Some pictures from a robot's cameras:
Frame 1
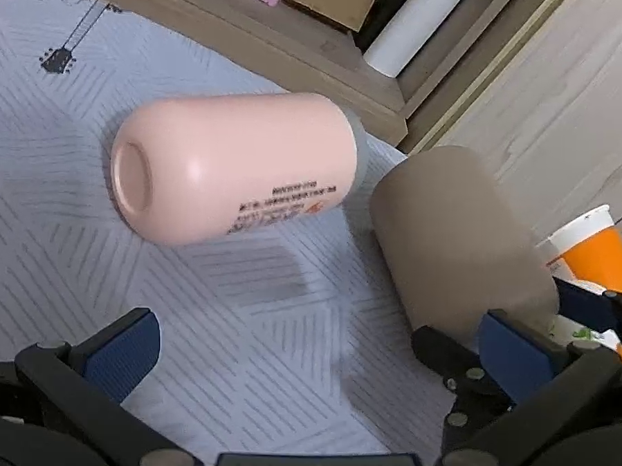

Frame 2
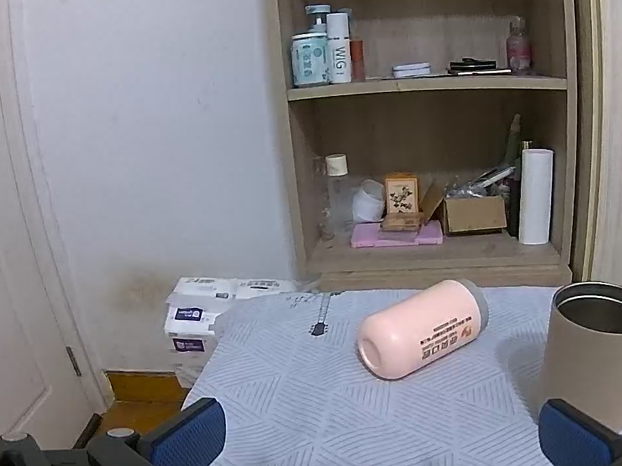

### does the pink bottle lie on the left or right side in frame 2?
right

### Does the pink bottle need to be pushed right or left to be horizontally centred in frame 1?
right

